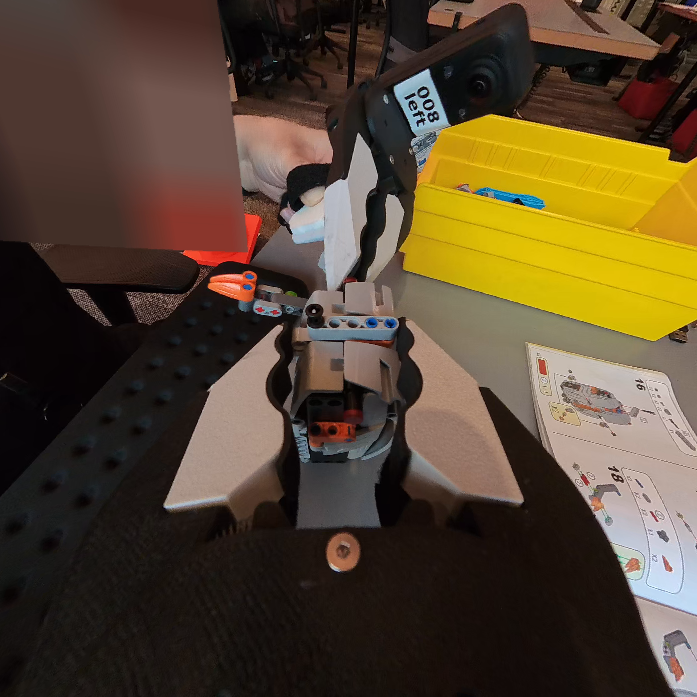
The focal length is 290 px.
depth of the point at column 167, row 459
1. 1.7 centimetres 2. 7.1 centimetres 3. 0.9 centimetres 4. 3.5 centimetres
Answer: 2.
how far away is the point at column 688, row 583 from the camera in this shot
1. 16.9 centimetres 2. 7.8 centimetres
Answer: 1.
So how far away from us is the point at column 188, row 445 in this picture?
1. 7.4 centimetres 2. 11.3 centimetres
Answer: 1.
In this picture, how far from the camera is the point at column 305, row 248?
1. 19.6 centimetres 2. 11.2 centimetres 3. 34.5 centimetres
Answer: 3.
Length of the straight line joining the point at column 692, row 54 and the point at column 188, row 445?
1. 282.0 centimetres 2. 1028.6 centimetres 3. 1964.3 centimetres 4. 538.6 centimetres
Answer: 4.
Checking: how far is the point at column 640, row 247 from my camera right now?
1. 35.4 centimetres 2. 14.6 centimetres 3. 55.2 centimetres 4. 22.7 centimetres
Answer: 4.
